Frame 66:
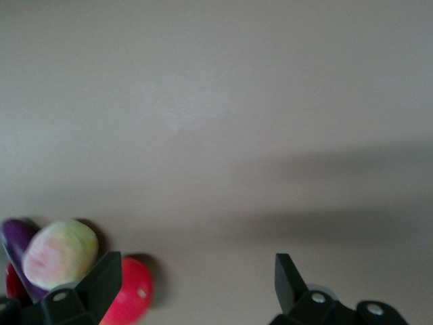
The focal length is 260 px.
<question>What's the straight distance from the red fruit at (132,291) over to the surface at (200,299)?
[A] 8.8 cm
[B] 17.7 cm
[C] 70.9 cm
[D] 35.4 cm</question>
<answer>[A] 8.8 cm</answer>
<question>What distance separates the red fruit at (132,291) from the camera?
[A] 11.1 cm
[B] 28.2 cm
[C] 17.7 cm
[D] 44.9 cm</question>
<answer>[B] 28.2 cm</answer>
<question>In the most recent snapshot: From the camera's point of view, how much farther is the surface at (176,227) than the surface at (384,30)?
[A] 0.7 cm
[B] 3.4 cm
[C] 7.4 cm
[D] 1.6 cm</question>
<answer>[C] 7.4 cm</answer>
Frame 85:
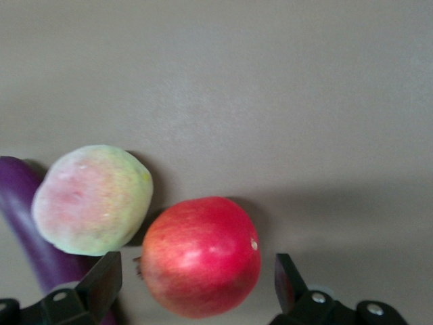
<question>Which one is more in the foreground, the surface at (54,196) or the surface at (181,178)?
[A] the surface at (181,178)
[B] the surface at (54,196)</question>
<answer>[B] the surface at (54,196)</answer>
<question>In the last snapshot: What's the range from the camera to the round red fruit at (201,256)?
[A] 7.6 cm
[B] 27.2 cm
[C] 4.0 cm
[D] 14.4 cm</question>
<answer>[D] 14.4 cm</answer>
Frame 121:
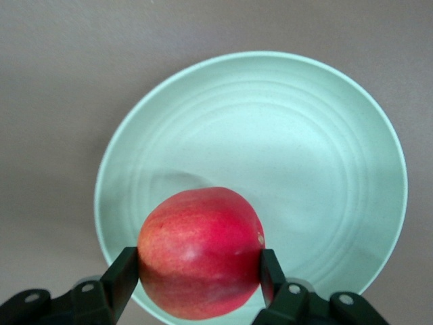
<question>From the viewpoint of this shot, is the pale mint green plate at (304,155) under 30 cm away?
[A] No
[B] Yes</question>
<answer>[B] Yes</answer>
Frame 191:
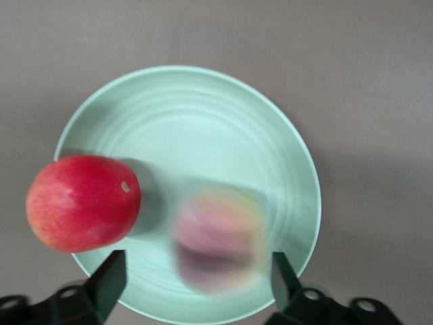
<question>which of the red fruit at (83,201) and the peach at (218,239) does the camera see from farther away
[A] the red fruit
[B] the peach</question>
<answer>[B] the peach</answer>
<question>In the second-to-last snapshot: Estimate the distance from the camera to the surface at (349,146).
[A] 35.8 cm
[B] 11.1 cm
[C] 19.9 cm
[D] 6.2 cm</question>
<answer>[C] 19.9 cm</answer>
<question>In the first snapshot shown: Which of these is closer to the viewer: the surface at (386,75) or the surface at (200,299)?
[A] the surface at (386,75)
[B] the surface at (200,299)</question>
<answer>[A] the surface at (386,75)</answer>
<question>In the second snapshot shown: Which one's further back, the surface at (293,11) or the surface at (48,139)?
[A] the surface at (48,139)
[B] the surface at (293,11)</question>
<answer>[A] the surface at (48,139)</answer>
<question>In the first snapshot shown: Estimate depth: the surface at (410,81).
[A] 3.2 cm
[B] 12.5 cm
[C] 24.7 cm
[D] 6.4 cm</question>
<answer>[C] 24.7 cm</answer>
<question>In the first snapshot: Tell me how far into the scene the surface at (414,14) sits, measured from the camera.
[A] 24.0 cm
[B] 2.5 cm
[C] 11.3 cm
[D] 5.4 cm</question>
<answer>[A] 24.0 cm</answer>
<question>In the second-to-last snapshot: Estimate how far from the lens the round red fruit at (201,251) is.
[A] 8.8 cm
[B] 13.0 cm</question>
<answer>[B] 13.0 cm</answer>
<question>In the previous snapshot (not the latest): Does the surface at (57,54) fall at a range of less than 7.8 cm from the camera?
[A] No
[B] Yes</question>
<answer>[A] No</answer>
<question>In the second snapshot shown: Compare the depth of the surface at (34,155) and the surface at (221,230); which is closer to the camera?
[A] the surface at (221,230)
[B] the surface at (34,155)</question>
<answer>[A] the surface at (221,230)</answer>
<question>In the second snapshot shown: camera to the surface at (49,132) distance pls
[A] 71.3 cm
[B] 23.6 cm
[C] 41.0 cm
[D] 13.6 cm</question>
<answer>[B] 23.6 cm</answer>
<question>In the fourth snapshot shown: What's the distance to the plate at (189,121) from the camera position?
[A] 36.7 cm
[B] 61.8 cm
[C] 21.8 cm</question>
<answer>[C] 21.8 cm</answer>
